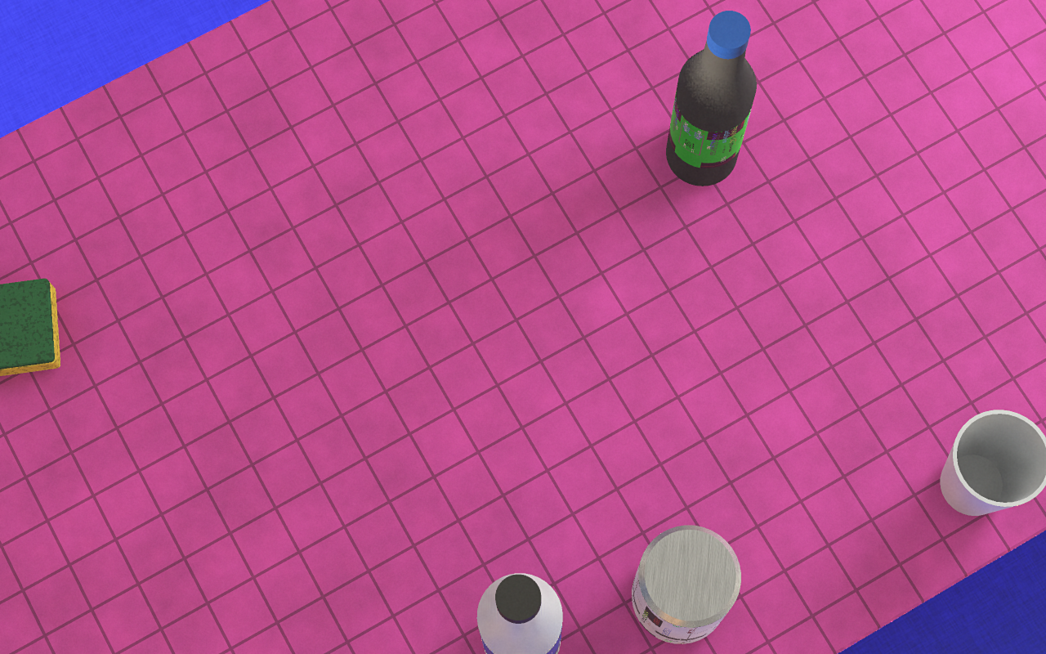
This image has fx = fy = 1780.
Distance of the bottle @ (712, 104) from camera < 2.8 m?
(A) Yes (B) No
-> A
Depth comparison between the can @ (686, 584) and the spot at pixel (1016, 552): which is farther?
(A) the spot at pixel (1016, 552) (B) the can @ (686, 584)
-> A
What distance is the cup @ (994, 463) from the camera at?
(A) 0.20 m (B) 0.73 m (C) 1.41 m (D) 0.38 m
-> C
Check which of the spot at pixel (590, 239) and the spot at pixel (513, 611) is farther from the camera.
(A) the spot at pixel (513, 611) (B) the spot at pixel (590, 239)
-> B
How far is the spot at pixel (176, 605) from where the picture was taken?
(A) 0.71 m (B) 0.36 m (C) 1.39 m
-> C
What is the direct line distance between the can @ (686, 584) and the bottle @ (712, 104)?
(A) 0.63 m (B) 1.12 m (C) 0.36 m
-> C
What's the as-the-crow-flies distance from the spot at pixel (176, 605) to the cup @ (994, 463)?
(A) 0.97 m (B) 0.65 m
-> B
